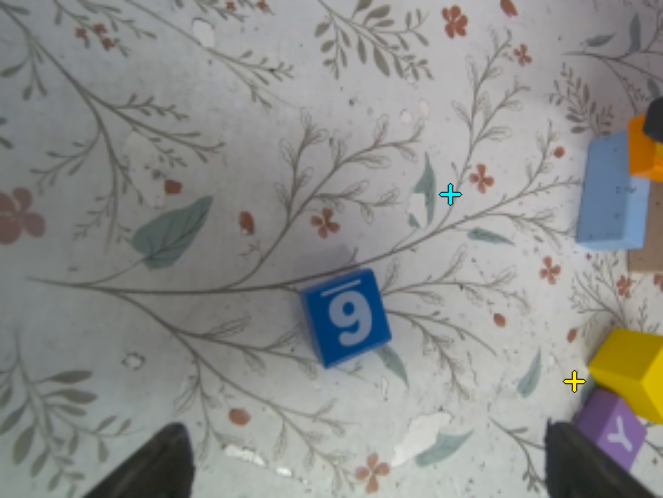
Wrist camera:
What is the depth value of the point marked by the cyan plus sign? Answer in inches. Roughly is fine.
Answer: About 7 in.
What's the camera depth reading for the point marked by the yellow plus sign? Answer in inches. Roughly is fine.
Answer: About 8 in.
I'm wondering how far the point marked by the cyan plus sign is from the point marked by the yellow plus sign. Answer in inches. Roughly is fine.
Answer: About 5 in.
